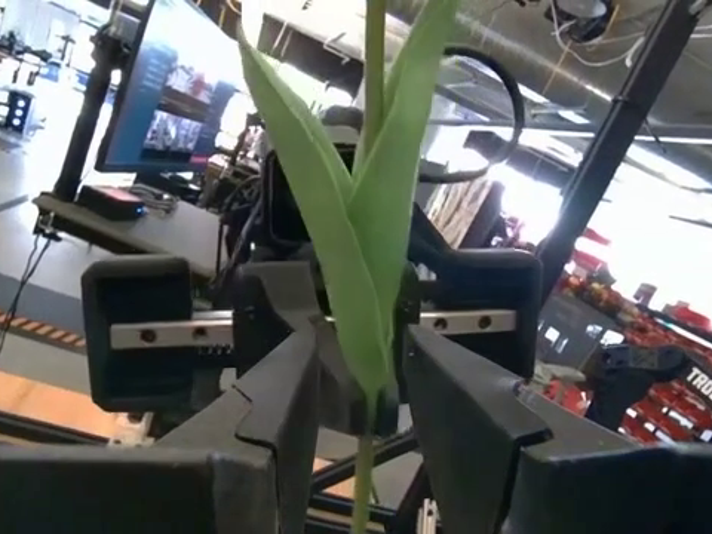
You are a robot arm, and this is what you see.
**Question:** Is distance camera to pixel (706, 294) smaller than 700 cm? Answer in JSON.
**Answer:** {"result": true}

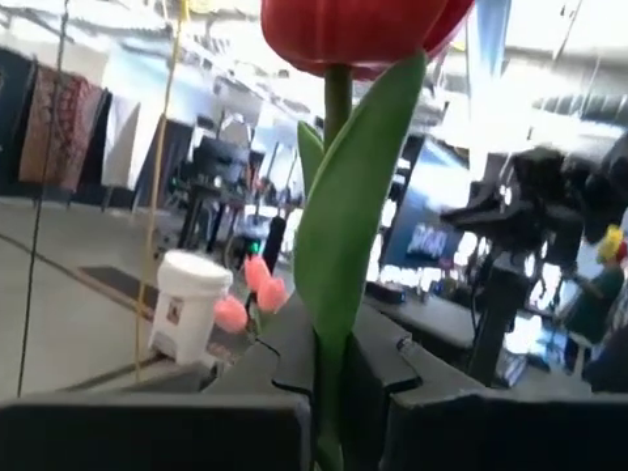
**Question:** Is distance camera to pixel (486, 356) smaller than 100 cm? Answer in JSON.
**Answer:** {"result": true}

